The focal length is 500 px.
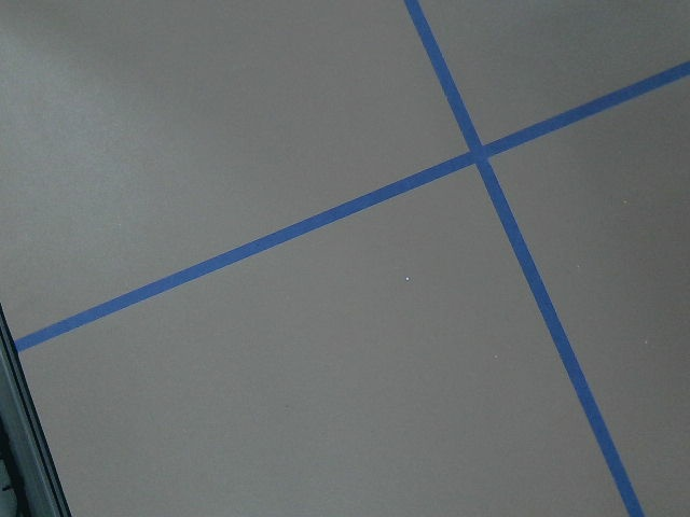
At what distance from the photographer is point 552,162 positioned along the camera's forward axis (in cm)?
37.6

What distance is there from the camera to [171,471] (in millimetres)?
387

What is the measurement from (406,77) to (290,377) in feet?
0.817

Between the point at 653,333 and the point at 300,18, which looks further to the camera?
the point at 300,18

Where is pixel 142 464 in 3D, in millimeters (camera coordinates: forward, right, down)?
(389, -157, 159)

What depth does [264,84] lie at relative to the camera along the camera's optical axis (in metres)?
0.397

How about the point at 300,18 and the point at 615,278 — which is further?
the point at 300,18

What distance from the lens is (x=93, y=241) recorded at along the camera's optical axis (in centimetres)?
40.1

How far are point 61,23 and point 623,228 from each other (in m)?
0.477

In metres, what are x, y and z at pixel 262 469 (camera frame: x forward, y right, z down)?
(0.381, -0.063, 0.159)

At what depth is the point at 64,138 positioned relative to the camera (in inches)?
16.06

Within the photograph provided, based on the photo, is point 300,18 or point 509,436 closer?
point 509,436

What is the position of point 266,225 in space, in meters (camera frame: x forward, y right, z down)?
(0.391, -0.061, -0.027)

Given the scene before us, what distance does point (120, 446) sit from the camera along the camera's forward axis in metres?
0.391

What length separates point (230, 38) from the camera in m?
0.401

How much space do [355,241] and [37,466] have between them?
0.306 meters

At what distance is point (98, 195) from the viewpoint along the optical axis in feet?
1.322

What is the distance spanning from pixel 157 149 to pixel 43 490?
284 mm

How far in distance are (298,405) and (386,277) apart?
4.68 inches

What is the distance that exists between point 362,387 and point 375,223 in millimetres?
125

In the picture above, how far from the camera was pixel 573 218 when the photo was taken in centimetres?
37.3
